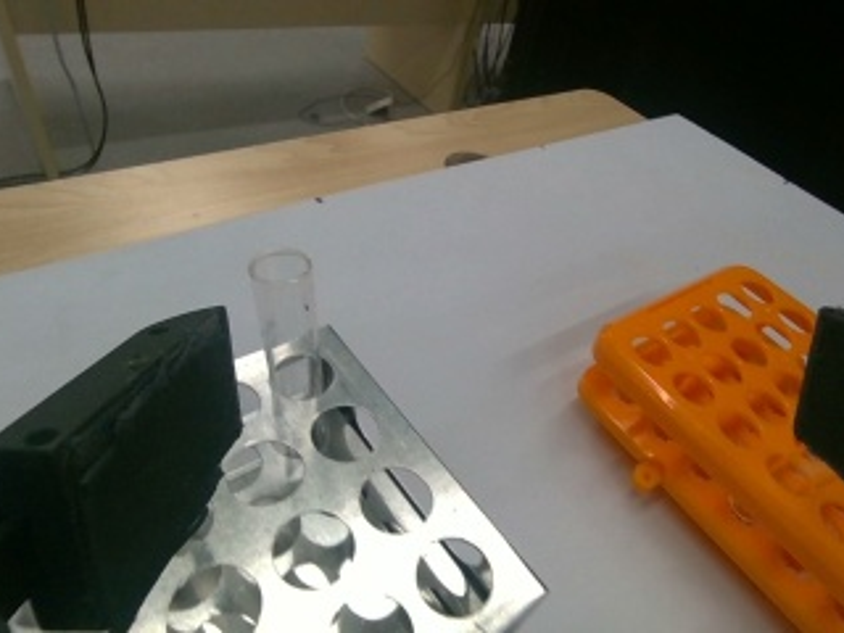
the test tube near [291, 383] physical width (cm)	1.4
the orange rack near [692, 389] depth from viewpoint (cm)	23.6
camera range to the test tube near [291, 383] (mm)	163
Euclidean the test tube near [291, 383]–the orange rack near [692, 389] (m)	0.162
